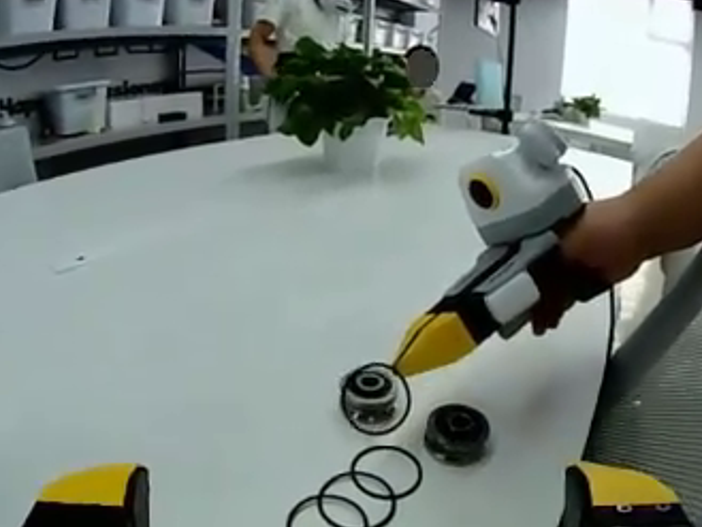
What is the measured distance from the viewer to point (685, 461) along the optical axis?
0.204 metres

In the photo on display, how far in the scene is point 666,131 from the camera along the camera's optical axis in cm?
421.7

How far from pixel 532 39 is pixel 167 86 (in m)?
4.454

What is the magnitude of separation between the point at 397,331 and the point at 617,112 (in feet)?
18.101

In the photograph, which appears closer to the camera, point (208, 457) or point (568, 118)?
point (208, 457)

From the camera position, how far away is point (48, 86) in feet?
6.767

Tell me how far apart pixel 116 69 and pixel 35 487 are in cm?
290.5

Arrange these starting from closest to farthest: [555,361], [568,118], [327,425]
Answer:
[327,425]
[555,361]
[568,118]

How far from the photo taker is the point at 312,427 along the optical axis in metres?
0.293

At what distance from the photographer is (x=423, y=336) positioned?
27.0 centimetres

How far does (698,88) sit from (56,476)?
19.724 ft

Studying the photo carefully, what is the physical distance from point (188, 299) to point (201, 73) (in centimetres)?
293.7

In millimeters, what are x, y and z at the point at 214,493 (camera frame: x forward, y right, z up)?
(235, -83, -136)

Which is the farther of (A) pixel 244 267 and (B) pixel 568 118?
(B) pixel 568 118

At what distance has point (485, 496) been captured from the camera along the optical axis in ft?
0.787

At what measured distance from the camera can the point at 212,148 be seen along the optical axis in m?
1.290

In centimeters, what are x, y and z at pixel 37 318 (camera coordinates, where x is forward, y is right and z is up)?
(38.9, -33.0, -5.7)

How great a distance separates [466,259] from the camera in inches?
22.65

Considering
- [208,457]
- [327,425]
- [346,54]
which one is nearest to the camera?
[208,457]

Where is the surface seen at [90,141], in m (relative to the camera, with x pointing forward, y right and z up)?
(1.986, -1.342, 0.620)

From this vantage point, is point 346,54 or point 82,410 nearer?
point 82,410

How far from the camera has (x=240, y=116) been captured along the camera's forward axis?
2.705m

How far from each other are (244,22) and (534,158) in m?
2.837
